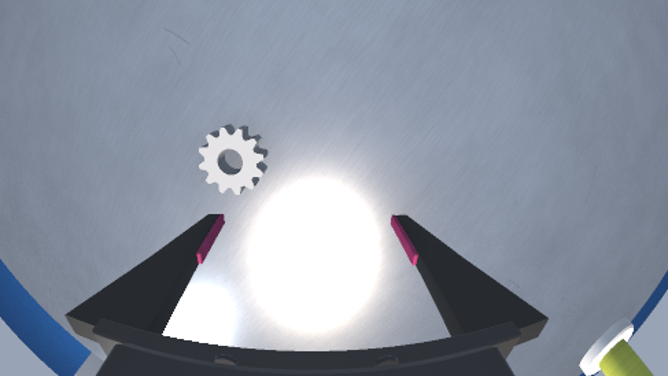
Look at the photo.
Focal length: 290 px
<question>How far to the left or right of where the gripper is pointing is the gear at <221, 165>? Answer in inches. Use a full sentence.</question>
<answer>The lateral shift required before the jaws line up with the gear at <221, 165> is 1.6 inches to the left.</answer>
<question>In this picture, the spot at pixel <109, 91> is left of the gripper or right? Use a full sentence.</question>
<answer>The side of the gripper that the spot at pixel <109, 91> is on is the left.</answer>
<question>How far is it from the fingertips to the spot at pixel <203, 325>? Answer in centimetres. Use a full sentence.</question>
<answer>The gap between the jaw tips and the spot at pixel <203, 325> is about 11.7 centimetres.</answer>
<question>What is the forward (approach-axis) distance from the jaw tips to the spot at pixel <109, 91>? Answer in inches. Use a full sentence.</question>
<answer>The approach depth from the fingertips to the spot at pixel <109, 91> is about 0.4 inches.</answer>
